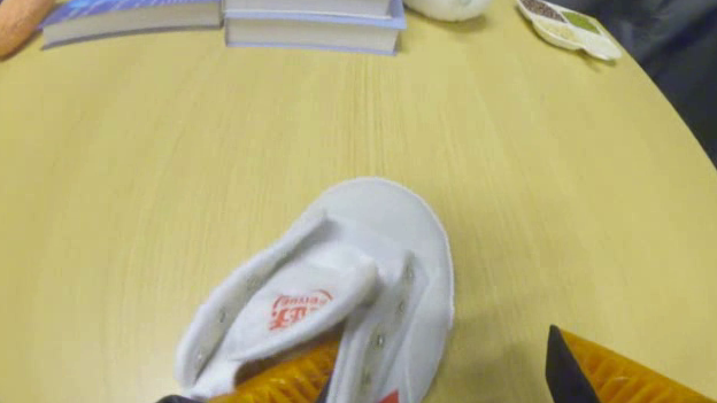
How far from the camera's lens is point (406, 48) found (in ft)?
1.241

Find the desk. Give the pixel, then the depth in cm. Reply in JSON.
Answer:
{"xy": [191, 150], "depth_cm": 25.7}

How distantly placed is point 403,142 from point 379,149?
2.2 centimetres

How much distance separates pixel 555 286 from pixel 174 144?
29.2cm

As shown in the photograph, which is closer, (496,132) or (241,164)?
(241,164)

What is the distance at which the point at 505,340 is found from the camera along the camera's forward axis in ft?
0.619

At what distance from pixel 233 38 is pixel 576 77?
412 mm

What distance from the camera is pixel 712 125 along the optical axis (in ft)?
1.864

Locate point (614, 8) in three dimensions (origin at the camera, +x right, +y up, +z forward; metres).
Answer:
(0.519, 0.503, 0.583)

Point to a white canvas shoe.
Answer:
[352,277]

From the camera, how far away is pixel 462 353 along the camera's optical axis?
7.21 inches

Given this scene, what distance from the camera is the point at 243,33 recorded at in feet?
1.077

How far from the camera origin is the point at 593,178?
28.1 cm

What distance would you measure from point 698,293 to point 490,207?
20.7 centimetres

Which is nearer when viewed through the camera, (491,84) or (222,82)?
(222,82)

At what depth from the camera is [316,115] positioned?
0.294m

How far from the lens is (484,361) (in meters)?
0.180

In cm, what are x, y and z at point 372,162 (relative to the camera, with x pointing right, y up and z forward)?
(0.9, 3.1, 26.6)

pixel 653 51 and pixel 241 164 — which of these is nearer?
pixel 241 164
